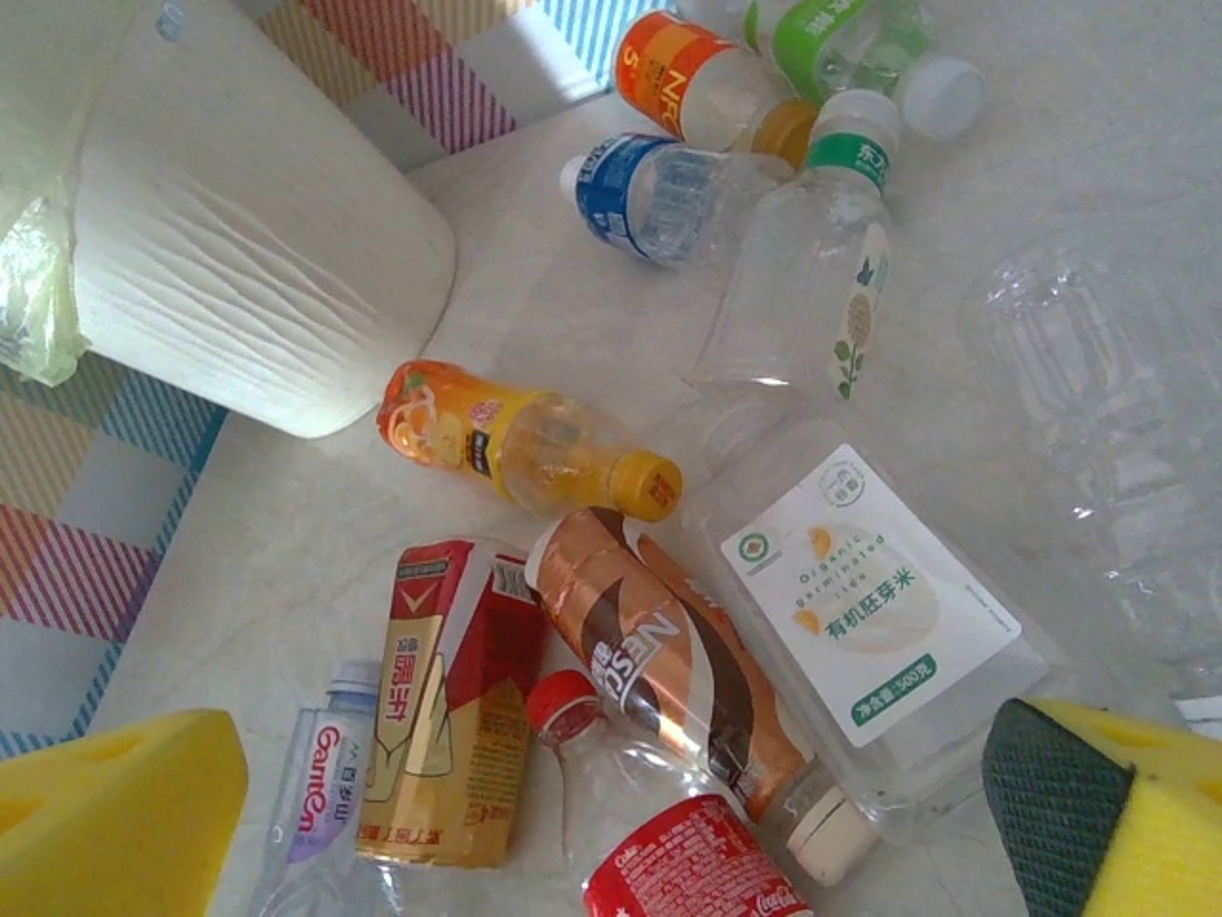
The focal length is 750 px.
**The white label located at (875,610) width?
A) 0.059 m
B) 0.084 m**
A) 0.059 m

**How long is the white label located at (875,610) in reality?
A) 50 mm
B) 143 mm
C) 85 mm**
C) 85 mm

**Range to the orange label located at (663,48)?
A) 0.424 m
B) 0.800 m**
A) 0.424 m

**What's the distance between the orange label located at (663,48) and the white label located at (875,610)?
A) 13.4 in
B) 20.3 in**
A) 13.4 in

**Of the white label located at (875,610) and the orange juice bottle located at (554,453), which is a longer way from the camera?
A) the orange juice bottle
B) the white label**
A) the orange juice bottle

